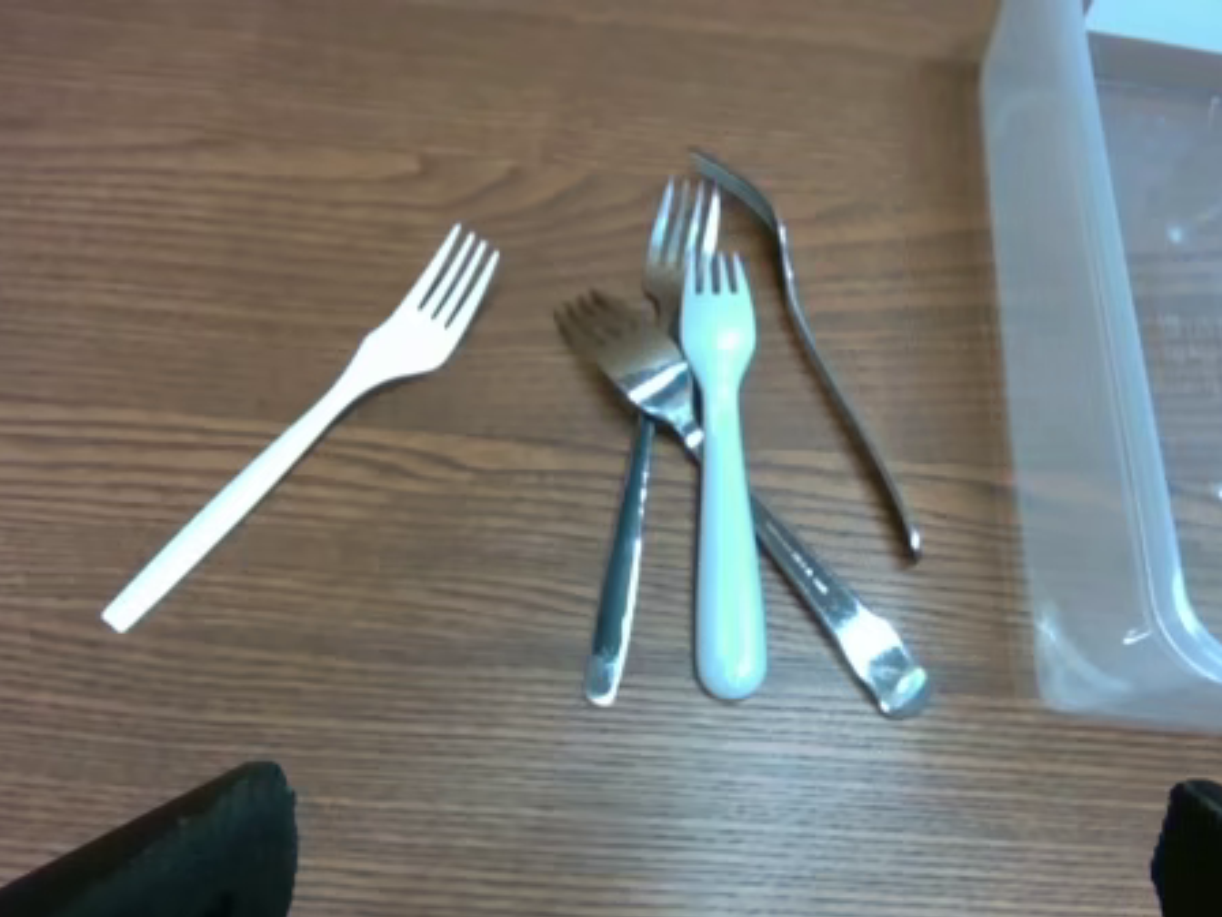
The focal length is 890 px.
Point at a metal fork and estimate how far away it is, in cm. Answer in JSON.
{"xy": [609, 328], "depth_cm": 31.2}
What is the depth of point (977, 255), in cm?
36.2
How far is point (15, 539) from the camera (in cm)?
27.2
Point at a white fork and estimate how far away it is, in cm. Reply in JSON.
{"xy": [718, 328], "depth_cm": 30.5}
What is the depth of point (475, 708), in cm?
26.6
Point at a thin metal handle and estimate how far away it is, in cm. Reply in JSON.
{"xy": [609, 642], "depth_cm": 27.6}
